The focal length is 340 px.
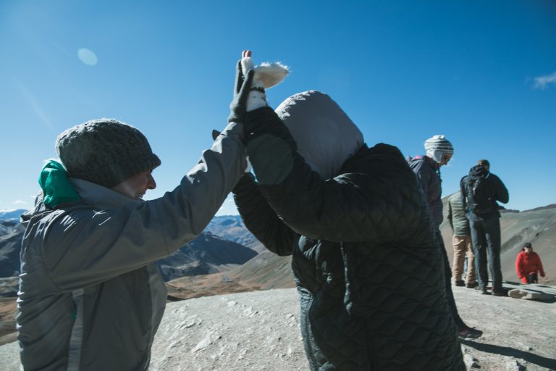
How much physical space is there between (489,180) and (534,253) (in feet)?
19.8

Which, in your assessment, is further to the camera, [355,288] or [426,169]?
[426,169]

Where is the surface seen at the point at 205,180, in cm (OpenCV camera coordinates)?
(-26, -2, 120)

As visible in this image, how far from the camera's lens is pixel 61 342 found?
1.20m

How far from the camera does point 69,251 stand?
1.12 m

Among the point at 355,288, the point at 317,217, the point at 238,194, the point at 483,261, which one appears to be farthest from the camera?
the point at 483,261

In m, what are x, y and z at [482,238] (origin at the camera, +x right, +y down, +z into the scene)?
(3.38, 0.87, 5.54)

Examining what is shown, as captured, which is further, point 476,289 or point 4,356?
point 476,289

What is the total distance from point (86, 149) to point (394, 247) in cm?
131

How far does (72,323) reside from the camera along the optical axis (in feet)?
3.94

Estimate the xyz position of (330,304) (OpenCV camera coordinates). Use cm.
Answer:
(22, 50, 142)

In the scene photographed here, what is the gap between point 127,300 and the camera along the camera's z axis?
51.2 inches

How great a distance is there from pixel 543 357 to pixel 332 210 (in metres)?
3.46

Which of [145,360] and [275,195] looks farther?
[145,360]

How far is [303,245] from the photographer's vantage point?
1572 millimetres

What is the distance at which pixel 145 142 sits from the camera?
152cm

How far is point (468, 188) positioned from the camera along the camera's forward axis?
5.66 m

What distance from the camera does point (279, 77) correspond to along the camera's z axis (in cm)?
149

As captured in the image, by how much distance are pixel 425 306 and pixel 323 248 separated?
0.46 m

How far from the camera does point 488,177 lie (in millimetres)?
5559

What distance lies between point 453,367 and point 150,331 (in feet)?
4.25

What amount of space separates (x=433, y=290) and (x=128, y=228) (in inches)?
47.6

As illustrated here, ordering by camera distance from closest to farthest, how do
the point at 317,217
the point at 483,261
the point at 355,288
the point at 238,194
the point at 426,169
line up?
the point at 317,217
the point at 355,288
the point at 238,194
the point at 426,169
the point at 483,261
